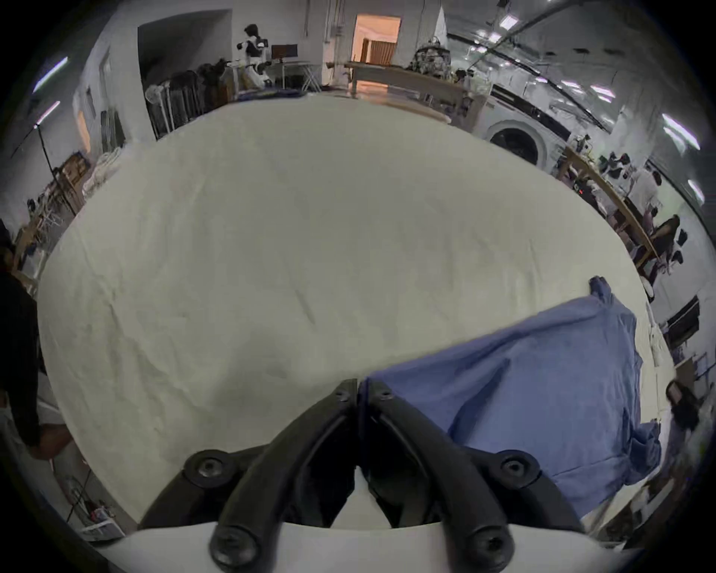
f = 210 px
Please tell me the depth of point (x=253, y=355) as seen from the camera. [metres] Point (x=253, y=355) has a depth from the camera of 0.147 m.
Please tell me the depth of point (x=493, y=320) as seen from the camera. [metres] Point (x=493, y=320) has a depth from the camera of 0.189 m.
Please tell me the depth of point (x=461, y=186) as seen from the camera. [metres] Point (x=461, y=186) has a depth from the camera of 0.314 m.
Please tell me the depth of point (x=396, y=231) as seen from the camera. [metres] Point (x=396, y=231) has a depth from the camera of 0.230 m.
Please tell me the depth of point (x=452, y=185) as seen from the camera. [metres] Point (x=452, y=185) has a depth from the camera of 0.312 m.
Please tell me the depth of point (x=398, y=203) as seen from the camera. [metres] Point (x=398, y=203) has a depth from the camera of 0.258 m.
